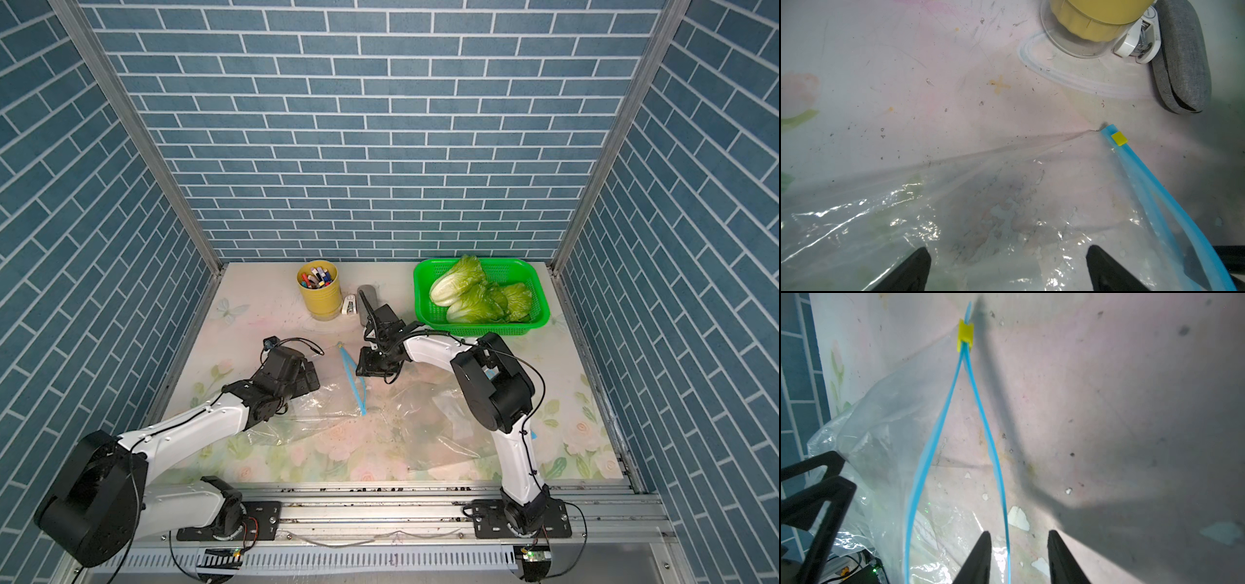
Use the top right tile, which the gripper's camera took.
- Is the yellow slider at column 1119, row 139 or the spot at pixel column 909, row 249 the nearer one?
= spot at pixel column 909, row 249
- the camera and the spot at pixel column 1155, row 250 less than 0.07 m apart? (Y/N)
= N
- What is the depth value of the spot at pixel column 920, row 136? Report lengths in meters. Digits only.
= 0.155
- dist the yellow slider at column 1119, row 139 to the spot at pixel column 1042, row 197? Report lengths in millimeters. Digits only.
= 104
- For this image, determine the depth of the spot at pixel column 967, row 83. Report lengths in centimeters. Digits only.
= 17.4
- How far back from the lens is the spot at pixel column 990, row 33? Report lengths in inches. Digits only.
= 7.6
